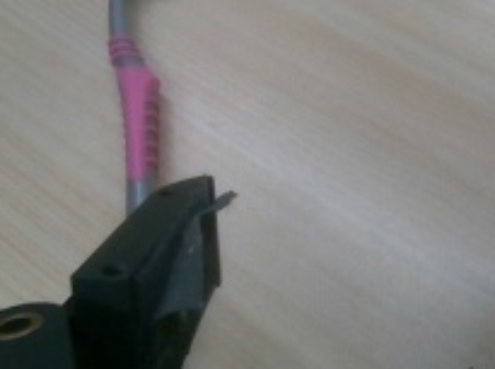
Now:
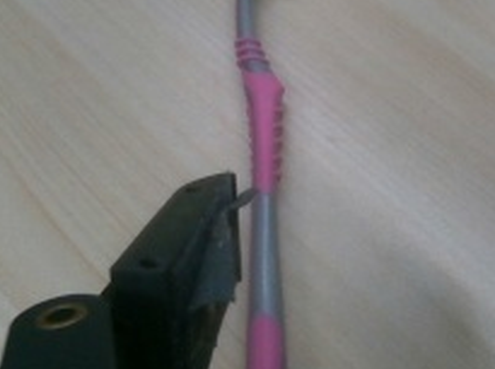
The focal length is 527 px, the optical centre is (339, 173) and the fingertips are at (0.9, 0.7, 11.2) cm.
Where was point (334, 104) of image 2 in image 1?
[213, 91]
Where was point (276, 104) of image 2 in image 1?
[149, 95]
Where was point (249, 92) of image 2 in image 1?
[122, 87]
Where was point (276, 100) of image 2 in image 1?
[150, 91]
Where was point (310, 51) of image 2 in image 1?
[188, 46]
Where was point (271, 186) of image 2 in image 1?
[146, 173]
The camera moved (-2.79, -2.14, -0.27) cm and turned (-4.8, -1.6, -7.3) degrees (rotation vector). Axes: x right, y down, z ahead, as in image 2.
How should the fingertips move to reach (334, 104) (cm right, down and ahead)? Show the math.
Same point in image 1: (213, 91)
Lens distortion: small
Corrected for the turn = (213, 91) rotated by (4.8, 1.6, 7.3) degrees = (241, 31)
Parallax in x = 241 − 334 = -93 px
Pixels from centre = 241 − 339 = -98 px
Depth = (focal length × move right − pixels from centre × move ahead) ÷ parallax = (527 × (-2.79) − (-98) × (-0.27)) ÷ (-93) = (-1470.33 − 26.46) ÷ (-93) = -1496.79 ÷ (-93) = 16.1 cm
Right of the camera = (x − centre x) × depth ÷ focal length = (334 − 339) × 16.1 ÷ 527 = -0.2 cm
Down from the camera = (y − centre y) × depth ÷ focal length = (104 − 173) × 16.1 ÷ 527 = -2.1 cm
Offset = (right, down, depth) − fingertips = (-0.2, -2.1, 16.1) − (0.9, 0.7, 11.2) = (-1.1, -2.8, 4.9) cm
Between the fingers? no
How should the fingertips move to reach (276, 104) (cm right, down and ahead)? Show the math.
Same point in image 1: (149, 95)
Lens distortion: small
Corrected for the turn = (149, 95) rotated by (4.8, 1.6, 7.3) degrees = (177, 27)
Parallax in x = 177 − 276 = -99 px
Pixels from centre = 177 − 339 = -162 px
Depth = (focal length × move right − pixels from centre × move ahead) ÷ parallax = (527 × (-2.79) − (-162) × (-0.27)) ÷ (-99) = (-1470.33 − 43.74) ÷ (-99) = -1514.07 ÷ (-99) = 15.3 cm
Right of the camera = (x − centre x) × depth ÷ focal length = (276 − 339) × 15.3 ÷ 527 = -1.8 cm
Down from the camera = (y − centre y) × depth ÷ focal length = (104 − 173) × 15.3 ÷ 527 = -2.0 cm
Offset = (right, down, depth) − fingertips = (-1.8, -2.0, 15.3) − (0.9, 0.7, 11.2) = (-2.7, -2.7, 4.1) cm
Between the fingers? no
